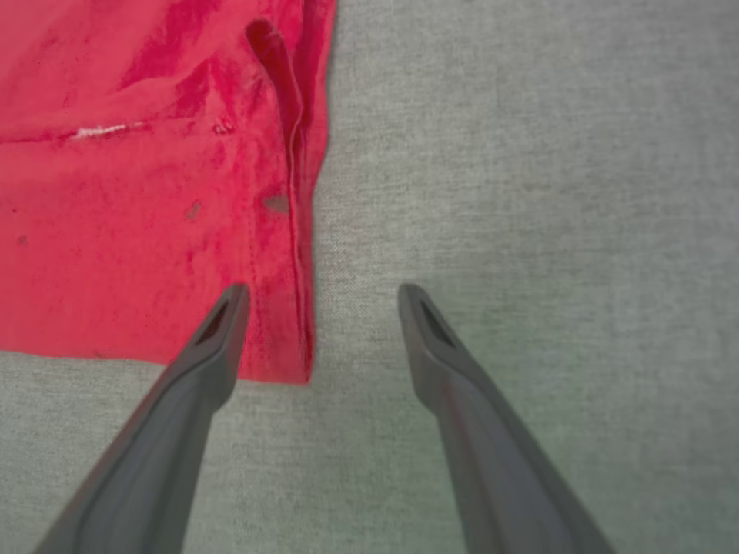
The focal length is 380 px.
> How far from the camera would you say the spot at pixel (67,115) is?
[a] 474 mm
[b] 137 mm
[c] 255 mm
b
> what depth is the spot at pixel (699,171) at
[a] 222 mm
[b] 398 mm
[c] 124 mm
c
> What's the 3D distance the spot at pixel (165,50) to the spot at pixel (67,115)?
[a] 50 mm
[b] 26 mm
a
